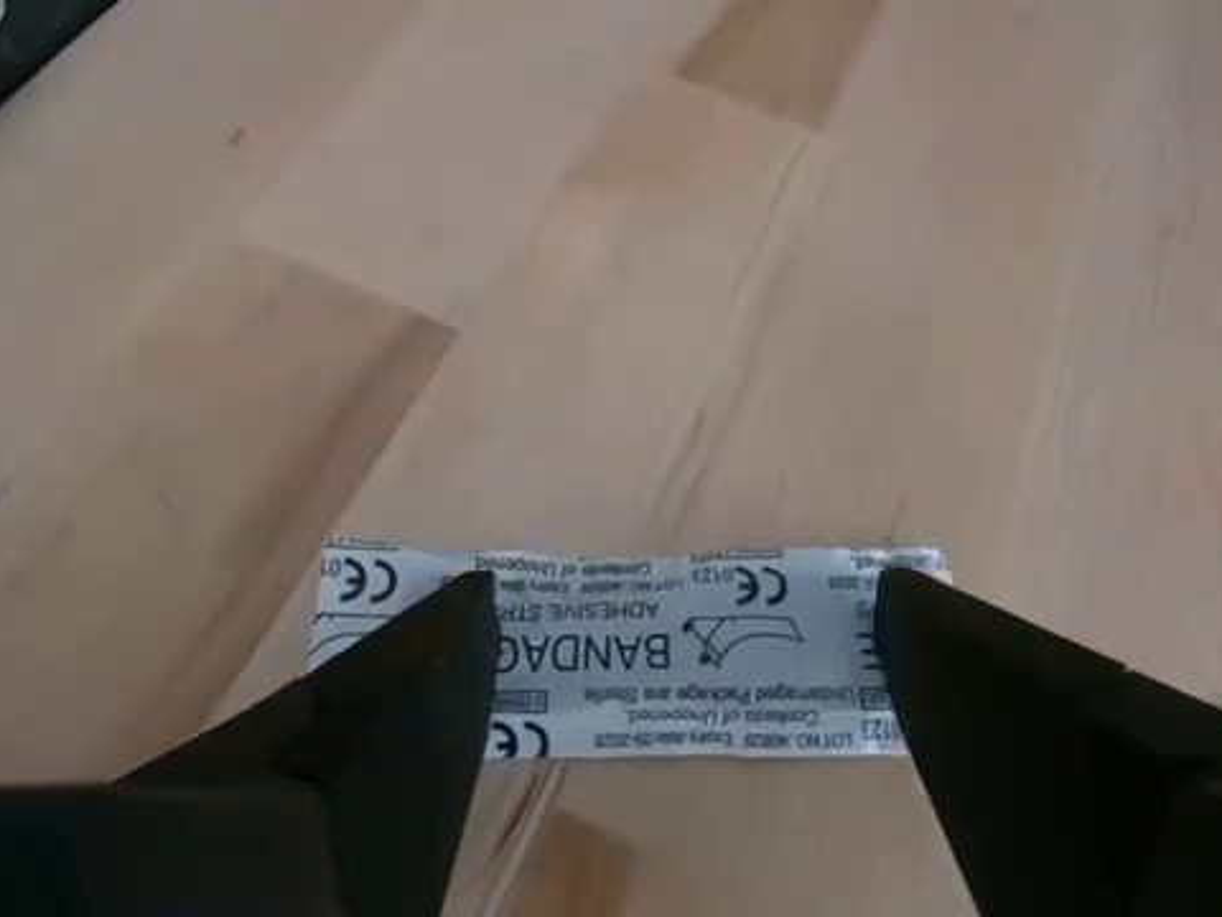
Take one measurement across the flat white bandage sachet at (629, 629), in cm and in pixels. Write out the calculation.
True size: about 2.4 cm
Opposite edges: (628, 756), (630, 558)
Size in the image = sqrt((630 - 628)^2 + (756 - 558)^2) = 198 px
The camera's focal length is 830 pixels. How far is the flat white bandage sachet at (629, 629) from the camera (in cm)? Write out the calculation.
Distance from the camera = focal length * true size / size in the image = 830 * 2.4 / 198 = 10.1 cm
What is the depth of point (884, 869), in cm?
9.6
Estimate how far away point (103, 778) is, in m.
0.090
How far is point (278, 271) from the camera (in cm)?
11.8
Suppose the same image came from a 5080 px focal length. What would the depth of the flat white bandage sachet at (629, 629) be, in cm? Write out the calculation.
Distance from the camera = focal length * true size / size in the image = 5080 * 2.4 / 198 = 61.6 cm
